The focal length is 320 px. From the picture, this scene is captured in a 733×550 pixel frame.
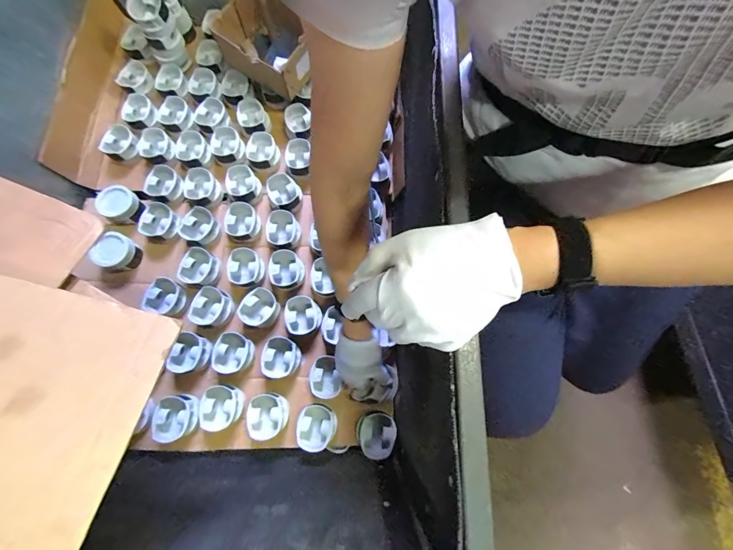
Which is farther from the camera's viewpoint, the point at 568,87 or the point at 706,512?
the point at 706,512

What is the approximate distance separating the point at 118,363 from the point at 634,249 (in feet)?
1.373

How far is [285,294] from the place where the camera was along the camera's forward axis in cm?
68.7

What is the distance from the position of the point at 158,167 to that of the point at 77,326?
0.541 metres

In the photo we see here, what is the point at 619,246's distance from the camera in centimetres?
22.5

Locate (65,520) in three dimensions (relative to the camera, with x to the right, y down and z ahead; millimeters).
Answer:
(-223, 182, 237)

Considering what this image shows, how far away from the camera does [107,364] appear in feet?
0.914

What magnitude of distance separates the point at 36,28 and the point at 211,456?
99.0 centimetres

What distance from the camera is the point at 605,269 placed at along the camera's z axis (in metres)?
0.233

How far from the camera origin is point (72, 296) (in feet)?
0.980

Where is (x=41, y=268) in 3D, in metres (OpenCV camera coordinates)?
(-0.313, -0.006, 0.308)

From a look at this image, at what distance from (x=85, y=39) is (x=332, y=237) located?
0.874 metres

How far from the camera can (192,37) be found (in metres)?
0.826

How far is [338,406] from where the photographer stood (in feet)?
2.059

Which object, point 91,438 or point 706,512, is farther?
point 706,512

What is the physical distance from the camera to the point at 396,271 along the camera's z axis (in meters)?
0.250

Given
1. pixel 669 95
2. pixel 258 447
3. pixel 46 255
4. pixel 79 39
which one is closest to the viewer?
pixel 669 95

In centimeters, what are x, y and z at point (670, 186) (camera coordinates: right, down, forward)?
(28.5, -8.3, 30.0)

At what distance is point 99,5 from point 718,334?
5.197ft

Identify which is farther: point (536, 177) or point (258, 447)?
point (258, 447)

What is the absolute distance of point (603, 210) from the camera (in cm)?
32.7

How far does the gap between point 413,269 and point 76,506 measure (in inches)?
12.12

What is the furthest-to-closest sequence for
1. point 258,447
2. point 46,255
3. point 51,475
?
point 258,447, point 46,255, point 51,475
